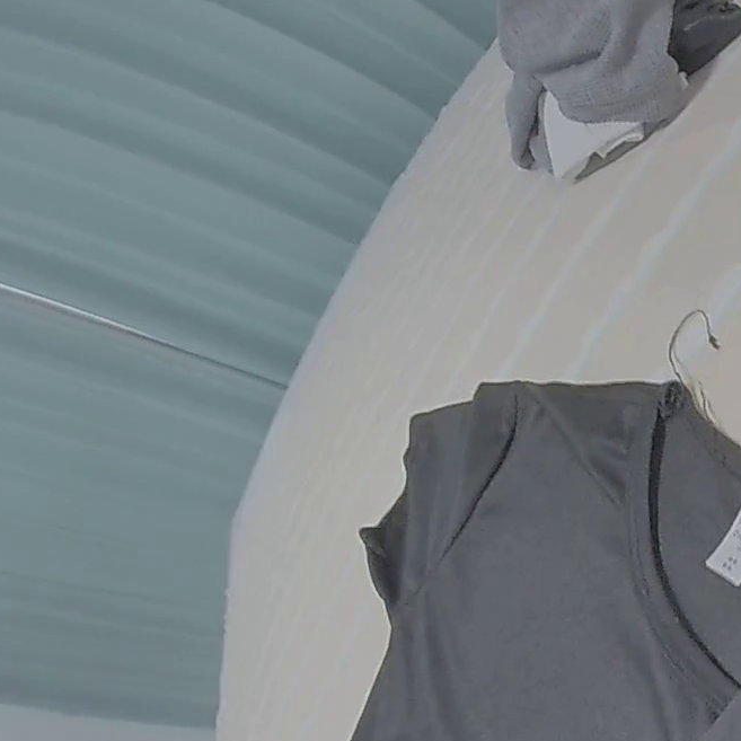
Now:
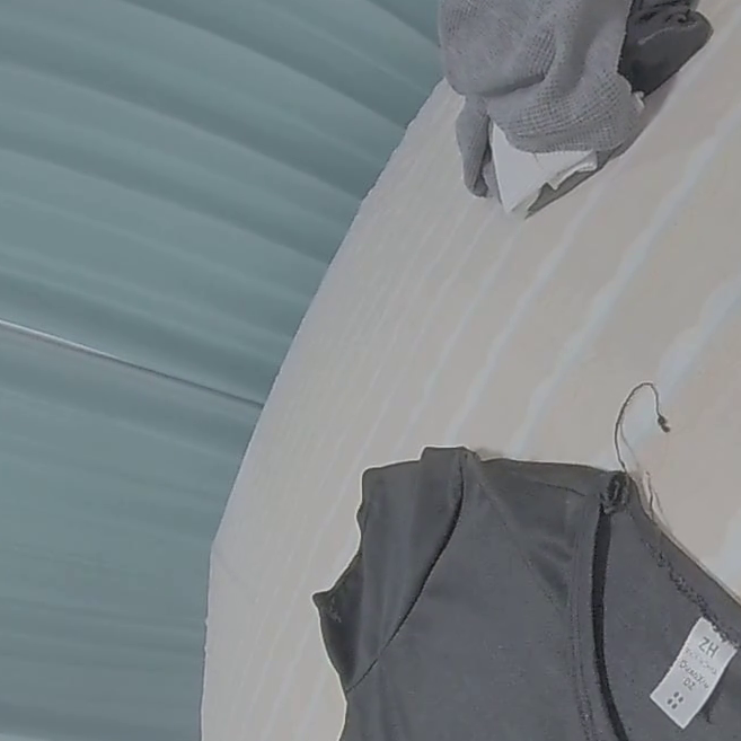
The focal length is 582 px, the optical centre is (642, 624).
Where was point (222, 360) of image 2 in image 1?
[244, 339]
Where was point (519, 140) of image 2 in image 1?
[572, 111]
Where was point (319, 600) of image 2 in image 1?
[365, 535]
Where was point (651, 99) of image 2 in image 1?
[694, 78]
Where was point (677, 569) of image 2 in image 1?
[728, 456]
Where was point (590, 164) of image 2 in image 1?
[638, 134]
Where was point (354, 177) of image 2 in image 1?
[381, 162]
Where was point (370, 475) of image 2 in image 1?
[417, 420]
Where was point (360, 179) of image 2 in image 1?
[388, 164]
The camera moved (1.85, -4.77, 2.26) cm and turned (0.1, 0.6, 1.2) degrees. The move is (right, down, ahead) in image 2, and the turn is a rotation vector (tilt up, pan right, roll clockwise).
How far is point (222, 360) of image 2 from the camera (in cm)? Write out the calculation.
In image 1: (244, 339)
Lens distortion: too large to triangulate
Depth: about 121.2 cm
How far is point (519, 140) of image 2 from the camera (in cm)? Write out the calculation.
In image 1: (572, 111)
Lens distortion: too large to triangulate
Depth: about 29.8 cm
